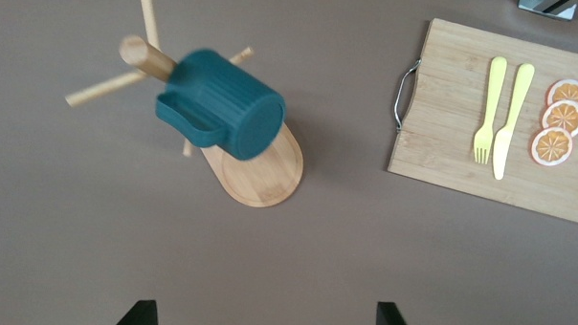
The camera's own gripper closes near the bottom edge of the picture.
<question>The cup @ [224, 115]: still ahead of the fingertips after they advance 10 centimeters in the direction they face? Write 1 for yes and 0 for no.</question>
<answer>1</answer>
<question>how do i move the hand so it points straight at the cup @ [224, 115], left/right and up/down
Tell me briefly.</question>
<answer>The offset is 5.0 centimeters left and 10.9 centimeters up.</answer>
